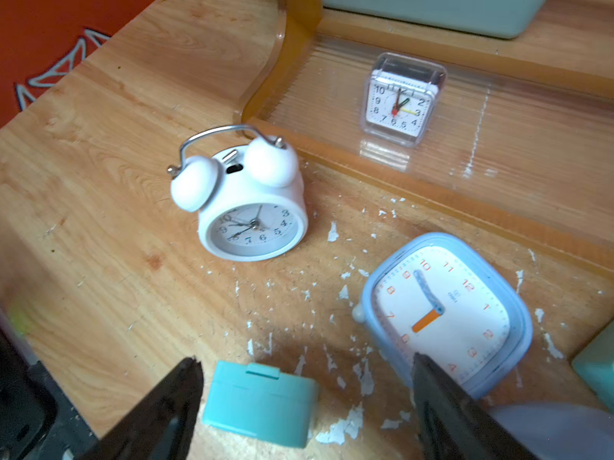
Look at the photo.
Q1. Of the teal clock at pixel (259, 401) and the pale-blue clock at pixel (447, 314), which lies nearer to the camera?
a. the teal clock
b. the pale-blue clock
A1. a

